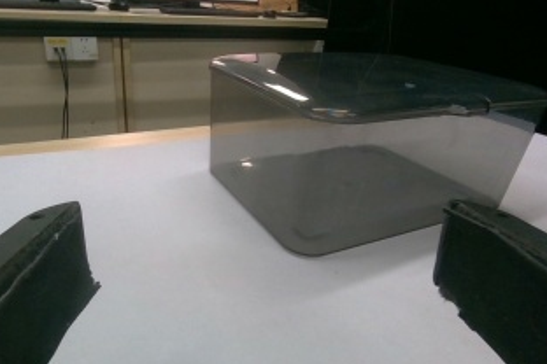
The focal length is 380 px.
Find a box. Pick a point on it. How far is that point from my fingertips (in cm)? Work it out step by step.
Where the fingertips would meet: pixel (255, 218), depth ≈ 11.4 cm
Box: pixel (367, 147), depth ≈ 22.5 cm
Ahead = object depth - fingertip depth = 22.5 - 11.4 = 11.1 cm
Right of the fingertips ≈ 7.6 cm
Down from the fingertips ≈ -3.4 cm
Total distance = √(ahead² + right² + down²) = √(11.1² + 7.6² + (-3.4)²) = 13.9 cm
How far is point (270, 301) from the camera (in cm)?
21.7
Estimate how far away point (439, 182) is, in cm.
27.3
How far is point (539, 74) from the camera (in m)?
1.011
